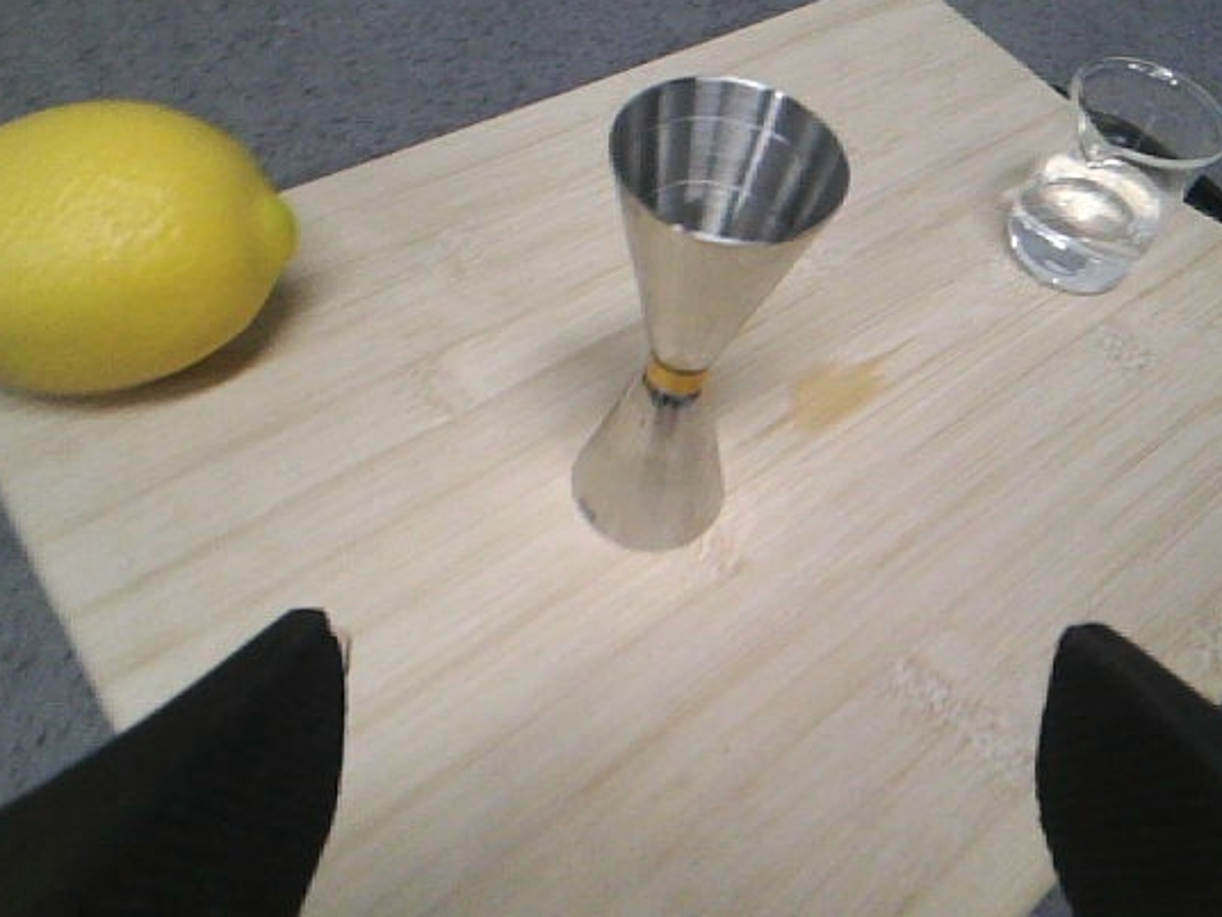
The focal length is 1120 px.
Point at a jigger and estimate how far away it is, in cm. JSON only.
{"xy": [691, 313], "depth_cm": 23.1}
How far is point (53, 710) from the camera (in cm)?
26.1
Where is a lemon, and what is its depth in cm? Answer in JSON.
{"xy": [117, 245], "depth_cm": 25.3}
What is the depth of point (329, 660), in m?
0.105
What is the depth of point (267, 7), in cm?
42.6
